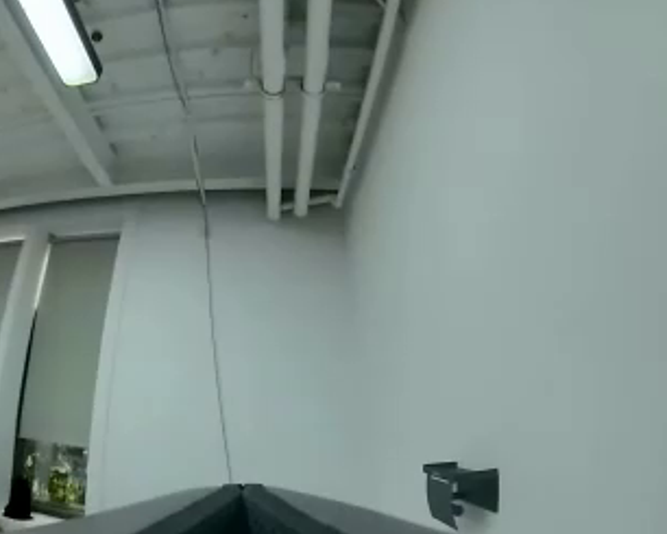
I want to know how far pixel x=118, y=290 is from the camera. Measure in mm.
From where the picture was taken, pixel x=118, y=290 is about 1846mm away.
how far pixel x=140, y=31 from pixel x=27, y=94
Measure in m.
From pixel x=140, y=31 to pixel x=27, y=94 it is 0.861m.
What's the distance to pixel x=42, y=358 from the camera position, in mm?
The camera sees pixel x=42, y=358 at a depth of 1684mm.
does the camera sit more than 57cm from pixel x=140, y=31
Yes
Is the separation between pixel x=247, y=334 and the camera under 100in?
Yes
